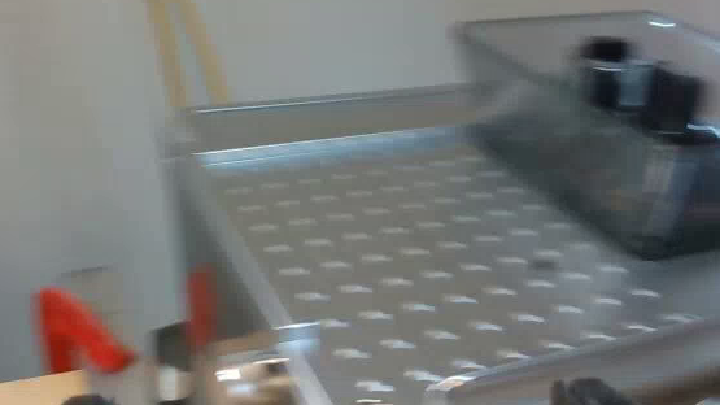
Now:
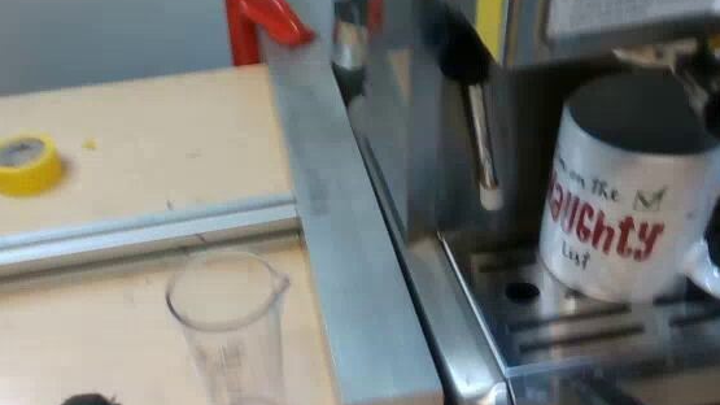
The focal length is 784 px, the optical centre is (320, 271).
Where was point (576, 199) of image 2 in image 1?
out of view
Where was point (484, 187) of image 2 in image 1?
out of view
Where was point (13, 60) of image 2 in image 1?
out of view
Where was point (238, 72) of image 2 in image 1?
[53, 382]
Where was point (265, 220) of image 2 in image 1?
out of view
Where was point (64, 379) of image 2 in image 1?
out of view
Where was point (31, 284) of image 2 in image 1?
out of view
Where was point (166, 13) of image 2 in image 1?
out of view
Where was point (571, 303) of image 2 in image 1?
out of view
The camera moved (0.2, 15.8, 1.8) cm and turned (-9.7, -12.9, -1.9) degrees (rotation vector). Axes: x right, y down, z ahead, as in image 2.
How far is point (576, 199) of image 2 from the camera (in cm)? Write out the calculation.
Match in image 1: out of view, so can't triangulate
Depth by eye ≈ 39.1 cm
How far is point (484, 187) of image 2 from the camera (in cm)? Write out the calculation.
Match in image 1: out of view, so can't triangulate
Depth by eye ≈ 43.9 cm
